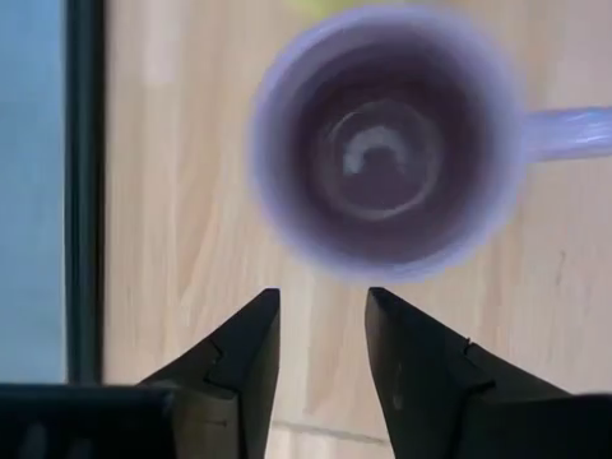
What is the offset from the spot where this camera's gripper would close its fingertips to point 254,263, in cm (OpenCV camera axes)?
(-4.1, 0.3, 17.7)

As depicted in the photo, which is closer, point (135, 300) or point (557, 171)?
point (557, 171)

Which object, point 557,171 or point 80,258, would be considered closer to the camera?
point 557,171

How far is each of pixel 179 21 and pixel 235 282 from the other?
182mm

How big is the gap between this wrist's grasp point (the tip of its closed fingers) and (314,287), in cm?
17.4

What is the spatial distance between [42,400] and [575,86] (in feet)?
0.961

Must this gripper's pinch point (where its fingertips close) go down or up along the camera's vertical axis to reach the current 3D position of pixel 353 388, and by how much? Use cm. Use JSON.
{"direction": "down", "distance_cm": 9.0}

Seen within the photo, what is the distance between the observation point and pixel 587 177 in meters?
0.250

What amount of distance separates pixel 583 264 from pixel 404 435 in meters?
0.233

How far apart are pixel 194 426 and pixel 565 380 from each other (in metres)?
0.298

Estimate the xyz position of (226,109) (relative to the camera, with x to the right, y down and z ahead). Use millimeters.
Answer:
(-54, -81, 277)

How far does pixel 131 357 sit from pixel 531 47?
0.344 metres

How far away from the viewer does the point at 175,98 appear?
0.281 metres

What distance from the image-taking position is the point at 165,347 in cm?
30.7

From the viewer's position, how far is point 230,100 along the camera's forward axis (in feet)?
0.903

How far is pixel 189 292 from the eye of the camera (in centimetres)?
29.8

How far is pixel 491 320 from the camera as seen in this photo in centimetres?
26.9

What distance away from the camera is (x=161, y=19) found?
0.276 metres

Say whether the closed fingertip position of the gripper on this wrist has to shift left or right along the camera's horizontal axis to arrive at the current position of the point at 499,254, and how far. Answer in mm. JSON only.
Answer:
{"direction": "right", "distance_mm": 116}

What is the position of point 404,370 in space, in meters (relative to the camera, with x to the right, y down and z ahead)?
(0.018, 0.026, 0.078)

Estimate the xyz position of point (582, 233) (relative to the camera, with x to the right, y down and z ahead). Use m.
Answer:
(0.166, 0.003, 0.255)

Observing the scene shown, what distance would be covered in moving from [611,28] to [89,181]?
34.1cm

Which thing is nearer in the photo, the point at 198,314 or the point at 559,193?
the point at 559,193

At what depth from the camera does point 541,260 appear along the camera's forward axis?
0.853 feet

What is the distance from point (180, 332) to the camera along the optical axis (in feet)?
0.996
